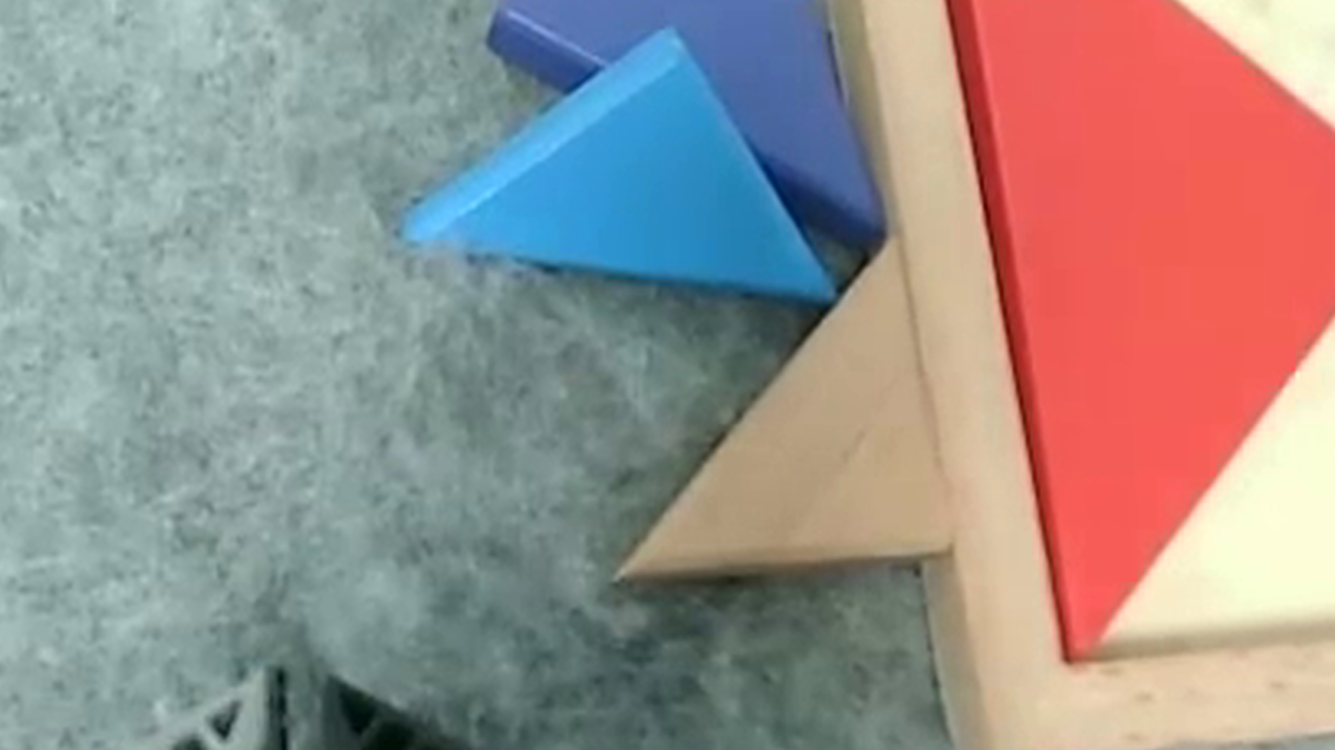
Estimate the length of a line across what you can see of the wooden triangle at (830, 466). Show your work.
Physical size ≈ 2.4 cm
Endpoints: (755, 404), (938, 555)
Apparent size = √((938 − 755)² + (555 − 404)²) = 237 px
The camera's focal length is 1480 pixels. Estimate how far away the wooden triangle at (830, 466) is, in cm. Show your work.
Distance from the camera = focal length × physical size ÷ apparent size = 1480 × 2.4 ÷ 237 = 15.0 cm
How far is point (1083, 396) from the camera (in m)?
0.156
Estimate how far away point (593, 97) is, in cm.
15.2
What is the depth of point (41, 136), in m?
0.155
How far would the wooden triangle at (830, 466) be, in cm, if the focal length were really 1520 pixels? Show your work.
Distance from the camera = focal length × physical size ÷ apparent size = 1520 × 2.4 ÷ 237 = 15.4 cm
